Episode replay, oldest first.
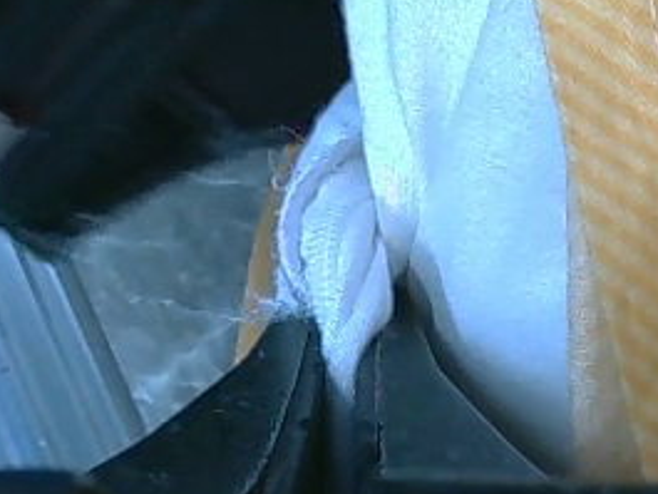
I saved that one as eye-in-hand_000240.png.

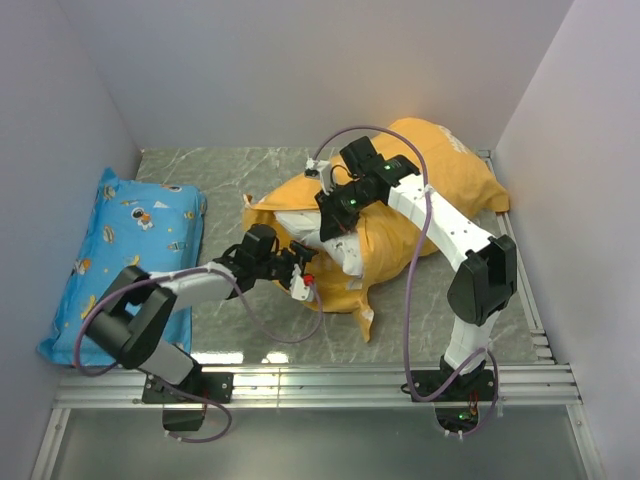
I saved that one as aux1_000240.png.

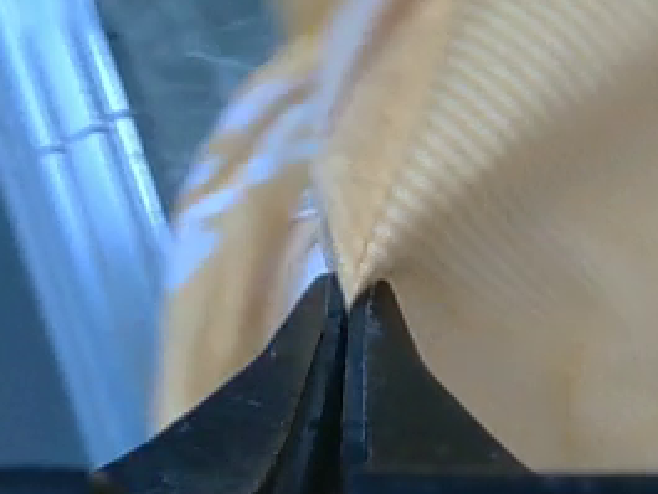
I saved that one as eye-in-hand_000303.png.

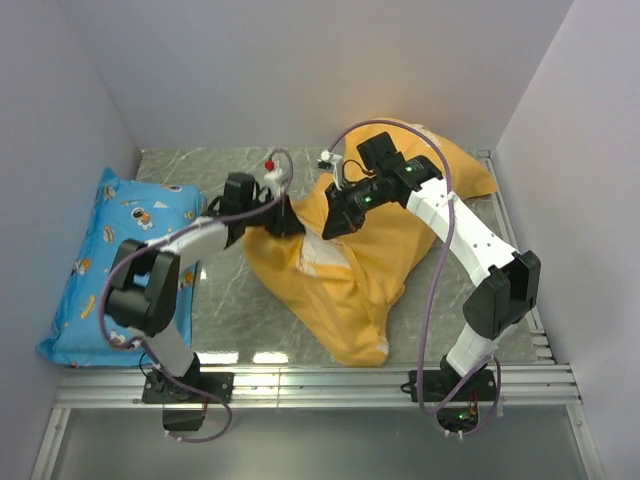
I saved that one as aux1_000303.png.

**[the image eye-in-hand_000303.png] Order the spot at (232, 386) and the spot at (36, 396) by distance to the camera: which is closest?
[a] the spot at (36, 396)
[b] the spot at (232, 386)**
[b] the spot at (232, 386)

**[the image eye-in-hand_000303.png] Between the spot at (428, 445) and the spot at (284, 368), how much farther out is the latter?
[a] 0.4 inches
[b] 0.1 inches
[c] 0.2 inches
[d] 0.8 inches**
[d] 0.8 inches

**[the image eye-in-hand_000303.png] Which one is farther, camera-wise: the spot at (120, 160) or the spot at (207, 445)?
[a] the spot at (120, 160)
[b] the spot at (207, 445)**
[a] the spot at (120, 160)

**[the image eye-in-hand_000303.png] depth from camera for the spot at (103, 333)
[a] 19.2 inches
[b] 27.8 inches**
[a] 19.2 inches

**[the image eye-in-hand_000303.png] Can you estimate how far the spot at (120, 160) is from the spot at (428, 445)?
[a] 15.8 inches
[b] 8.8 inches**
[a] 15.8 inches

